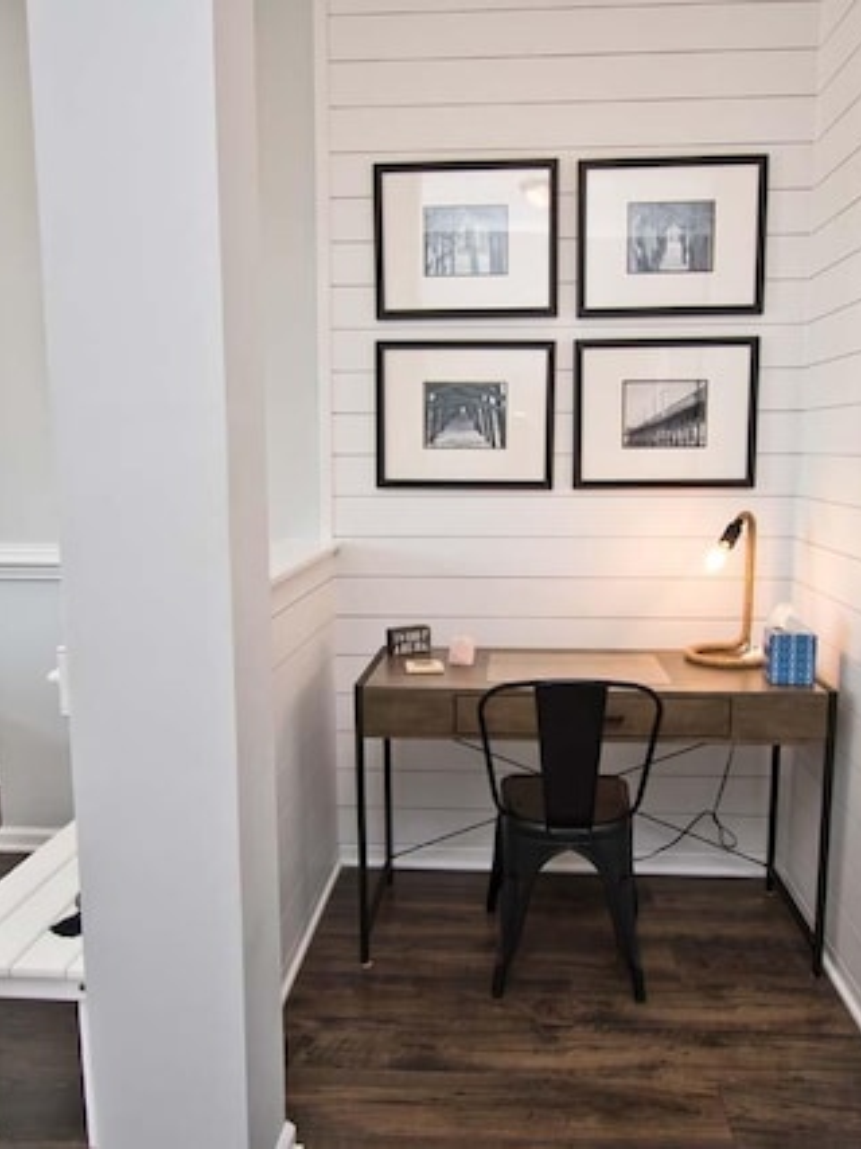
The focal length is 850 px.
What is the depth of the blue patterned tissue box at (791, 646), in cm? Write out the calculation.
Edge pixels: (787, 604), (783, 686)
True size: about 22.5 cm
Apparent size = sqrt((787 - 783)^2 + (686 - 604)^2) = 82 px
Depth = focal length * true size / apparent size = 850 * 22.5 / 82 = 233.2 cm
